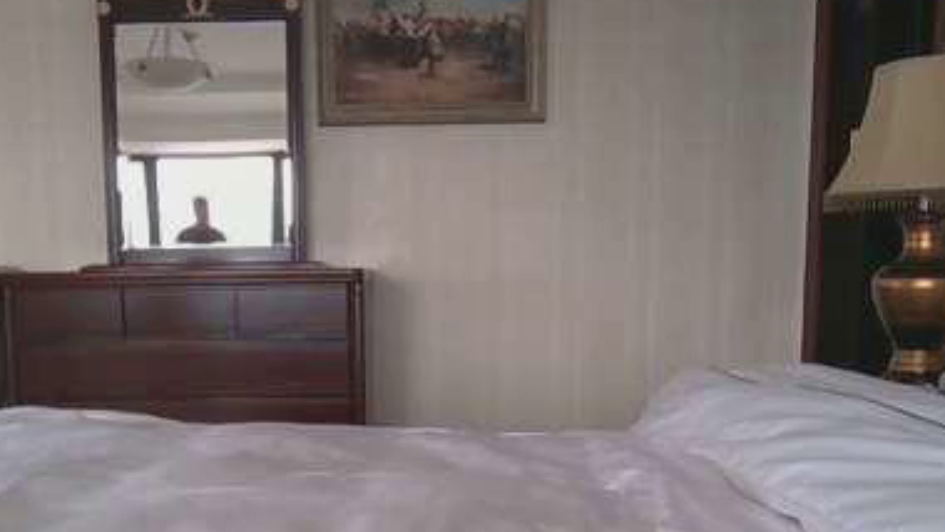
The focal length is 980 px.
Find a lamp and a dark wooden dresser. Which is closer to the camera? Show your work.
Lamp: pixel (931, 137), depth ≈ 208.2 cm
Dark wooden dresser: pixel (190, 344), depth ≈ 306.9 cm
Depths: 208.2 < 306.9
Answer: lamp
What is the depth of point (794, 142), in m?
3.45
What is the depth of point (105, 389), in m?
3.09
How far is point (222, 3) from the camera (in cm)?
335.2
